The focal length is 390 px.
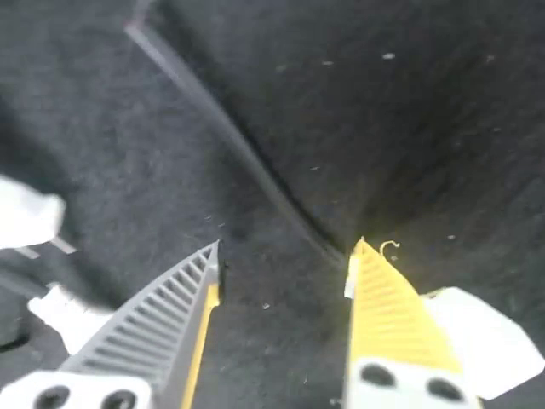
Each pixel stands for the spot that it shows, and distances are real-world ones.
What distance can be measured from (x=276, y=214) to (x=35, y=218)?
0.077 metres

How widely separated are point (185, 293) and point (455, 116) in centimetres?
9.0

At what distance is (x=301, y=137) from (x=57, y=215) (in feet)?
0.271

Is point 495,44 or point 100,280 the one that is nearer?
point 495,44

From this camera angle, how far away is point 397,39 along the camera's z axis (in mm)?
97

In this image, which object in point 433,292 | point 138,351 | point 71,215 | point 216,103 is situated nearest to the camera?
point 138,351

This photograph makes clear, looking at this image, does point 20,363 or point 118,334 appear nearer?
point 118,334

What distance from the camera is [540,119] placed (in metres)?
0.111

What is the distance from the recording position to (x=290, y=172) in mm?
119

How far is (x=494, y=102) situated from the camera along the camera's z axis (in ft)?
0.354

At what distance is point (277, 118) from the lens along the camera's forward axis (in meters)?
0.109

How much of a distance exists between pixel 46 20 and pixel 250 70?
5.0 centimetres

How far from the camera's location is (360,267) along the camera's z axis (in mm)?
114

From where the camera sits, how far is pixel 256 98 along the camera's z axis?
105mm

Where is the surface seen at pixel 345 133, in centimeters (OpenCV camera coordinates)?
(2.4, -1.9, 11.3)

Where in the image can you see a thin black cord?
(229, 140)

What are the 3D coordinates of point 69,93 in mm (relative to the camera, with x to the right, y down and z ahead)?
(-52, -28, 104)

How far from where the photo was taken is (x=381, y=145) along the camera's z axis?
0.378 ft
